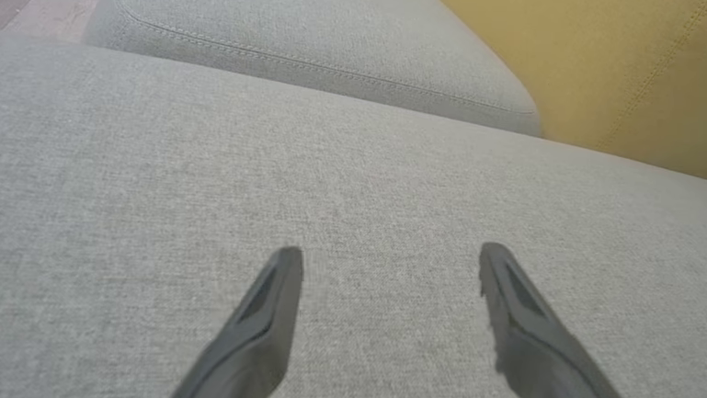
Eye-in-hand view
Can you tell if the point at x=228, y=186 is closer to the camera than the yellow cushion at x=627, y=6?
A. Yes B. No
A
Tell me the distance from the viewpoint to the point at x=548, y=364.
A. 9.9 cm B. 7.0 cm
B
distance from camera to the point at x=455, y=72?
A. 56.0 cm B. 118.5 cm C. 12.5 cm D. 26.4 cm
A
